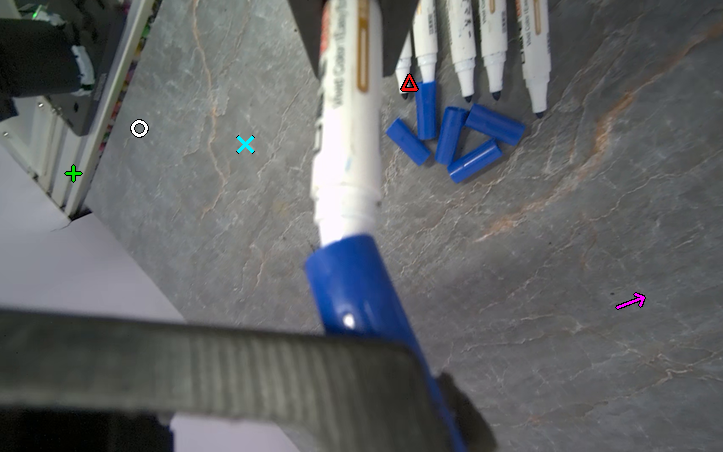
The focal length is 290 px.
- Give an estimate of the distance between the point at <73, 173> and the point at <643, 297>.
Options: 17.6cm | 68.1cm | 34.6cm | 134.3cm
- 68.1cm
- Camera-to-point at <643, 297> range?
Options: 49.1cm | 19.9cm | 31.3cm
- 19.9cm
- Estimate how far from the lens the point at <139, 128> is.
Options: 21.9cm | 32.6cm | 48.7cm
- 32.6cm
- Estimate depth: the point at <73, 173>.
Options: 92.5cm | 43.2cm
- 43.2cm
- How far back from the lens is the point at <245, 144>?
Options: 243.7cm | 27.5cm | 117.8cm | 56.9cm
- 27.5cm
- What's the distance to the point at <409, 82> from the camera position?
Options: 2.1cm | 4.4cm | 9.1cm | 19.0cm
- 19.0cm
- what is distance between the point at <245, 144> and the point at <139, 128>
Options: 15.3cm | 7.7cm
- 15.3cm
